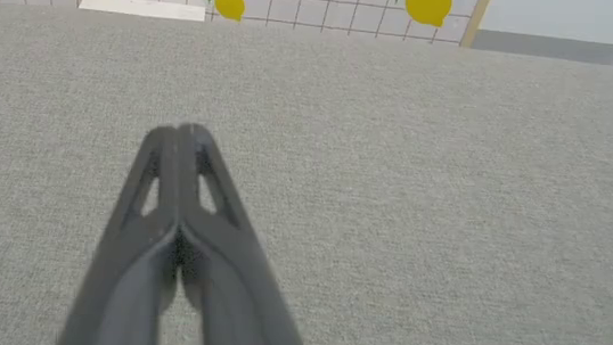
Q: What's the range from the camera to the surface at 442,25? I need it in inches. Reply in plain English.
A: Seen from the camera, the surface at 442,25 lies at a depth of 40.9 in.
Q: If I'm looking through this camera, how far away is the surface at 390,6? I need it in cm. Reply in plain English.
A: From where the picture was taken, the surface at 390,6 is about 100.3 cm away.
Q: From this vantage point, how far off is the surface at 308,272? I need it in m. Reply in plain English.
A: The camera is separated from the surface at 308,272 by 0.278 m.
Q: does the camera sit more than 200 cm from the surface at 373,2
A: no
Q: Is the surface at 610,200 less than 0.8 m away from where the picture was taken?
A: yes
